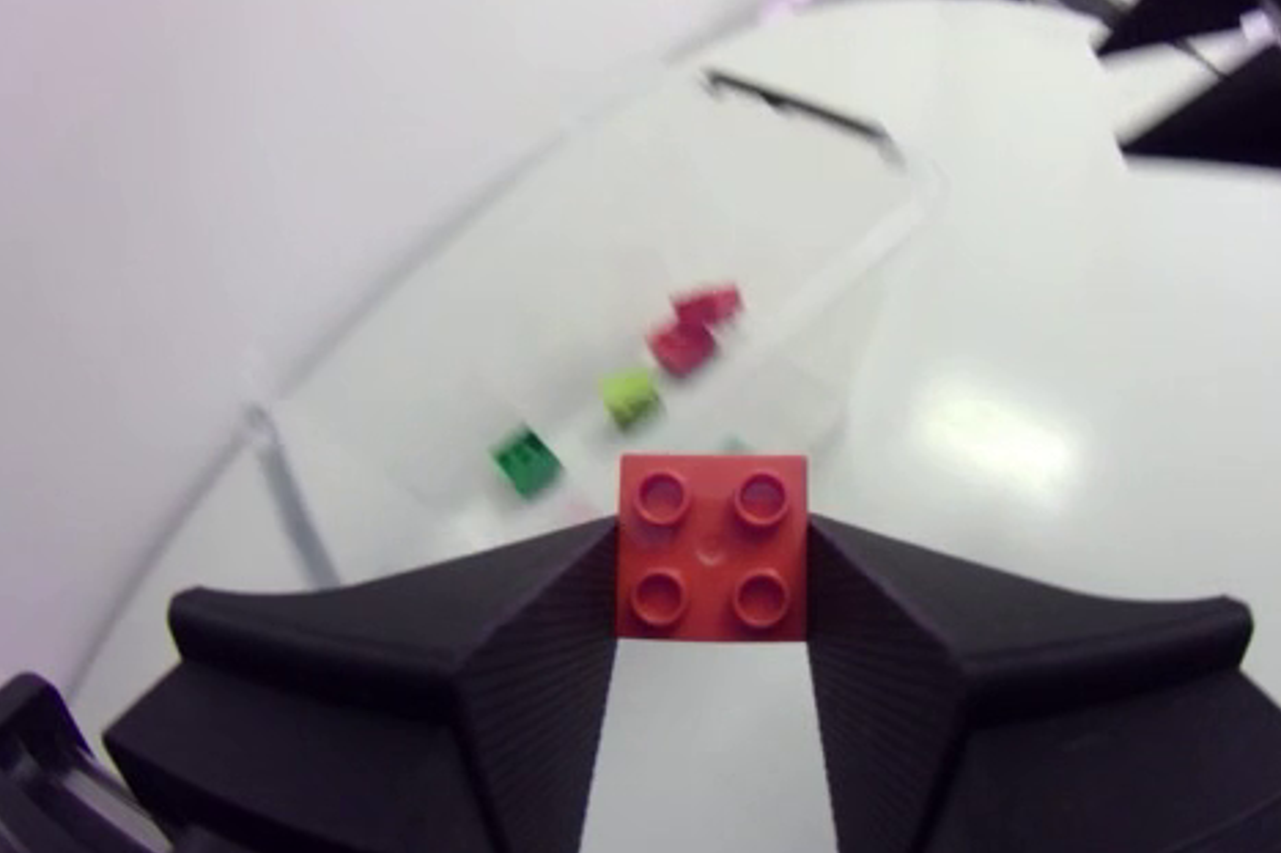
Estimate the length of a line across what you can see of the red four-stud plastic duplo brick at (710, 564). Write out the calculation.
Actual size ~ 3.1 cm
Edge pixels: (710, 456), (710, 640)
Size in pixels = 640 - 456 = 184 px
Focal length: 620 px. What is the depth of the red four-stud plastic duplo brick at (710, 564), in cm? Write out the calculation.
Distance from the camera = focal length * actual size / size in pixels = 620 * 3.1 / 184 = 10.4 cm
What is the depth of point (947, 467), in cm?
34.0
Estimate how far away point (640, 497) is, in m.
0.101
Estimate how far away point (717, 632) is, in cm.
9.5
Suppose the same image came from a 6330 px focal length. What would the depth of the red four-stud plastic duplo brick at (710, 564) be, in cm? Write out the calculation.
Distance from the camera = focal length * actual size / size in pixels = 6330 * 3.1 / 184 = 106.6 cm
